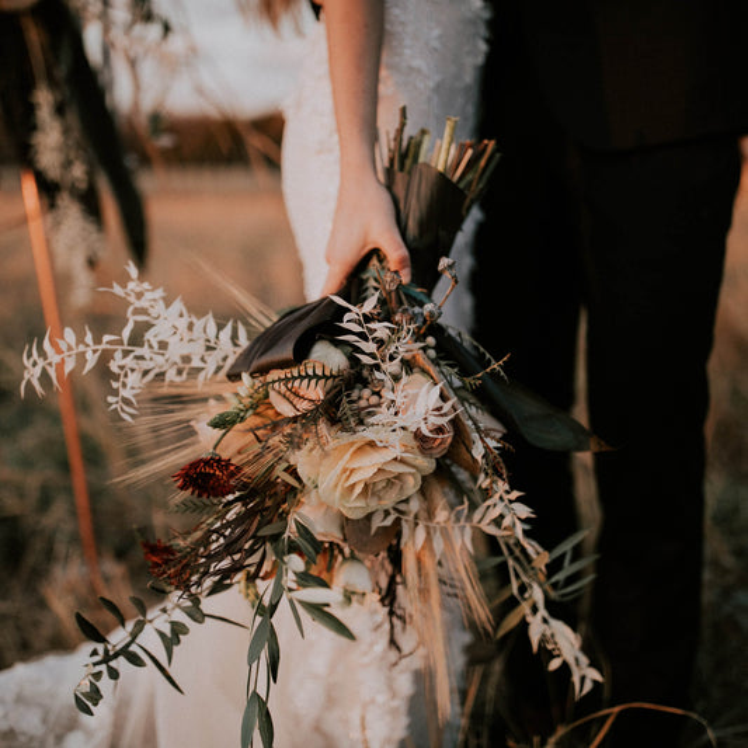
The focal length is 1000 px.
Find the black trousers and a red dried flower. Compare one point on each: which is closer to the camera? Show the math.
Black trousers: pixel (635, 369), depth ≈ 101.4 cm
Red dried flower: pixel (208, 477), depth ≈ 74.4 cm
Comparison: 74.4 < 101.4
Answer: red dried flower
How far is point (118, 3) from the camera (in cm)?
137.6
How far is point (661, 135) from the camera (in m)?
0.958
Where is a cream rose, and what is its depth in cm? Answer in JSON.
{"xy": [364, 472], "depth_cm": 73.3}
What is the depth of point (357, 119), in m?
0.882
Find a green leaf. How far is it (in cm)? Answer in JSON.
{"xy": [274, 654], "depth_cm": 72.4}
